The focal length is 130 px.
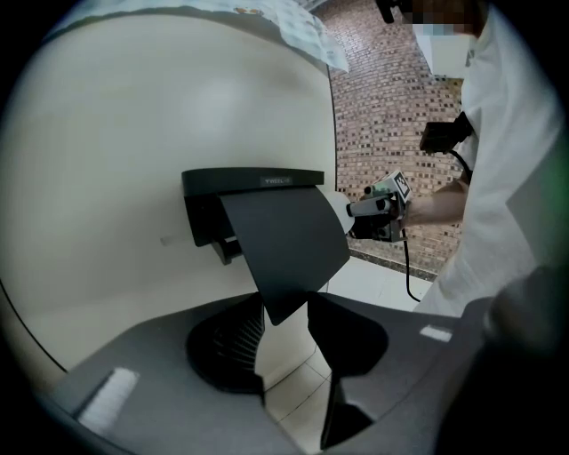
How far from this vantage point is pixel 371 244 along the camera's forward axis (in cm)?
159.8

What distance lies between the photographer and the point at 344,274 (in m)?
1.49

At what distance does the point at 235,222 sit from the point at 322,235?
0.08m

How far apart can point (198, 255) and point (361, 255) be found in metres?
1.90

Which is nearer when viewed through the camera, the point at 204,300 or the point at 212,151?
the point at 212,151

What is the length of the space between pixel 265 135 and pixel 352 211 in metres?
0.21

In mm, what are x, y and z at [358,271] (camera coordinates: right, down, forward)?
(916, 549, 1478)

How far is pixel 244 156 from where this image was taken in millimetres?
204

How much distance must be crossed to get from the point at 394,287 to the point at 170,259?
5.930ft

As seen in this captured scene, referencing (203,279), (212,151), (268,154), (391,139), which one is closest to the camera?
(212,151)

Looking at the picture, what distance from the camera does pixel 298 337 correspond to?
450 mm

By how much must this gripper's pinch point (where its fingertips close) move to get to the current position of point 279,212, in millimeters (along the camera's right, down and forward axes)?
(-12, -66, 8)

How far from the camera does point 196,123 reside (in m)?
0.14

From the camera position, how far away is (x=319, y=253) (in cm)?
12.2

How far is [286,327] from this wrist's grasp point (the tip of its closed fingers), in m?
0.39

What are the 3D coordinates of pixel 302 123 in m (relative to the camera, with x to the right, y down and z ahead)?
(0.044, -0.245, 0.268)

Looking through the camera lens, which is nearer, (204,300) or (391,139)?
(204,300)

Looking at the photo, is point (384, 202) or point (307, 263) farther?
point (384, 202)

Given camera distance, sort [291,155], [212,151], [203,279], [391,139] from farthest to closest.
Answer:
[391,139] → [291,155] → [203,279] → [212,151]

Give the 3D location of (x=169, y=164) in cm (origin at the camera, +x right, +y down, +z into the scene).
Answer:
(-15.4, -8.4, 13.8)

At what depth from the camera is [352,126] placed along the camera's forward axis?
1505 mm

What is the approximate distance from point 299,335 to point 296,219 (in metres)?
0.55

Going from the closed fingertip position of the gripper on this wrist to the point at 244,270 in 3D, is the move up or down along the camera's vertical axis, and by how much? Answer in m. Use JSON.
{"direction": "down", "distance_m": 0.033}

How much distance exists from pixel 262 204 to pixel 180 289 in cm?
20.6

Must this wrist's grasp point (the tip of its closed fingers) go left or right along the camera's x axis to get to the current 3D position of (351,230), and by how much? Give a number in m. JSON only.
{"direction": "right", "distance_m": 0.151}

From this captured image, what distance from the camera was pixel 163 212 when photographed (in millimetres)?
147

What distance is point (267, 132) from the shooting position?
0.22 meters
